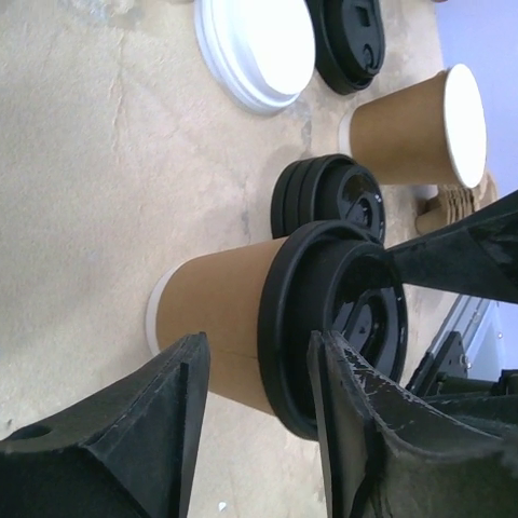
Straight-line range from the fingertips to the black lid at pixel (331, 286): 3 cm.
Distance from the fingertips to the brown cup at pixel (414, 134): 23 cm.
